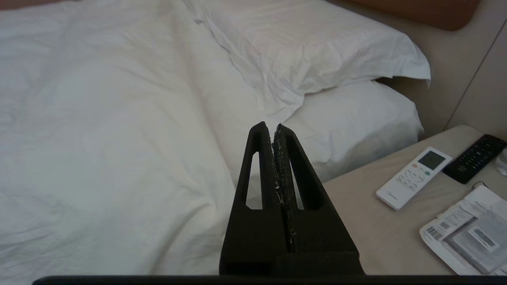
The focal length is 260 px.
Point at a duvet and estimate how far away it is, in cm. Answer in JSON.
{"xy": [99, 131], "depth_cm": 46.5}
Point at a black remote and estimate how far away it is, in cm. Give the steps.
Location: (473, 157)
Opposite edges: (467, 149), (483, 167)
Apparent size = √((483 − 467)² + (167 − 149)²) = 24 px
Real size ≈ 5.0 cm
Distance from the camera = focal length × real size ÷ apparent size = 260 × 5.0 ÷ 24 = 54.2 cm
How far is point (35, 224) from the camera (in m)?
0.39
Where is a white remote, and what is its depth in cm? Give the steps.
Location: (414, 176)
Opposite edges: (405, 166), (424, 186)
Apparent size = √((424 − 405)² + (186 − 166)²) = 28 px
Real size ≈ 5.3 cm
Distance from the camera = focal length × real size ÷ apparent size = 260 × 5.3 ÷ 28 = 49.2 cm
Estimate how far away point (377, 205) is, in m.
0.50
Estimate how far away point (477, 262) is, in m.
0.40
